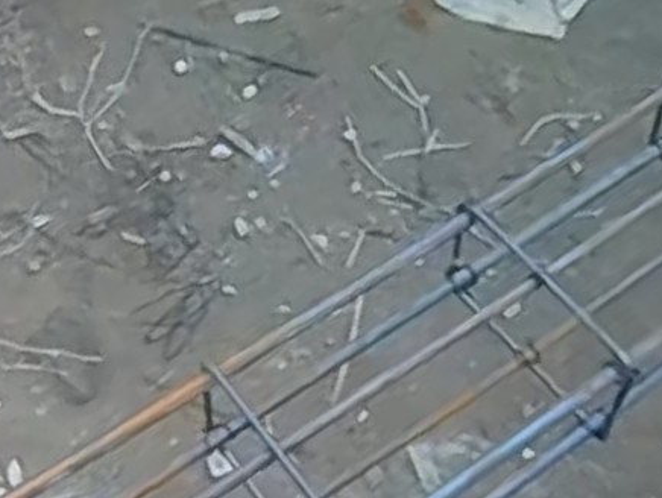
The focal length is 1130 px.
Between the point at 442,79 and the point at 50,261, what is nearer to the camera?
the point at 50,261

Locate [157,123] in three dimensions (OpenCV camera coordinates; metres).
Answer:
(-0.169, -0.122, 1.088)

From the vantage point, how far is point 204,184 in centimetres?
104.6

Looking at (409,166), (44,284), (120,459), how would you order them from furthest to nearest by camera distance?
(409,166), (44,284), (120,459)

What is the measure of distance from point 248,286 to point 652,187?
36.0cm

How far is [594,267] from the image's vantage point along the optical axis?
0.994 metres

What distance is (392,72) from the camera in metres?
1.123

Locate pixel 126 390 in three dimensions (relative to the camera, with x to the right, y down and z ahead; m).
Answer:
(-0.167, 0.116, 0.920)

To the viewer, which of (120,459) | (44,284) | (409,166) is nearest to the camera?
(120,459)

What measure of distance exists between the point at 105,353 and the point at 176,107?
0.284 metres

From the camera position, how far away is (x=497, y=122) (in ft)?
3.566

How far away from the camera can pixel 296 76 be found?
1120 millimetres

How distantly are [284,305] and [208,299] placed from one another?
0.065m

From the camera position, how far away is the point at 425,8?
116.6 centimetres

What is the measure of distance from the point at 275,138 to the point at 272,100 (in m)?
0.046

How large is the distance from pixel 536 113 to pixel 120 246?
1.350ft

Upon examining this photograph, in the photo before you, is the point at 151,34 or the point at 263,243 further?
the point at 151,34

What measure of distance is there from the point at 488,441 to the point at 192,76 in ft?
1.544

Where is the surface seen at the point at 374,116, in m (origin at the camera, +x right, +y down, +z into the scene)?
(0.041, -0.128, 1.095)

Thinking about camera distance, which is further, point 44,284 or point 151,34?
point 151,34

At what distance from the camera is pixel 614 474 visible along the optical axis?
0.890 meters

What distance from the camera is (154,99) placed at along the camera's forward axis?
1.104 metres

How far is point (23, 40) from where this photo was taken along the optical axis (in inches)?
44.63
